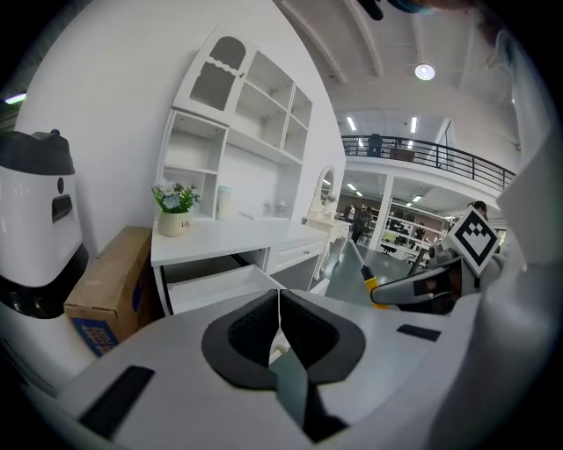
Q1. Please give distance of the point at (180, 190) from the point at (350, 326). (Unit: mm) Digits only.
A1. 523

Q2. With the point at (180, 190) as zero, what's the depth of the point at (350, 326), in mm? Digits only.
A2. -333

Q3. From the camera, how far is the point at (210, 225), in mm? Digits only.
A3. 584

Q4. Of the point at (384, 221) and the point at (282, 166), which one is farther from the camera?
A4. point at (384, 221)

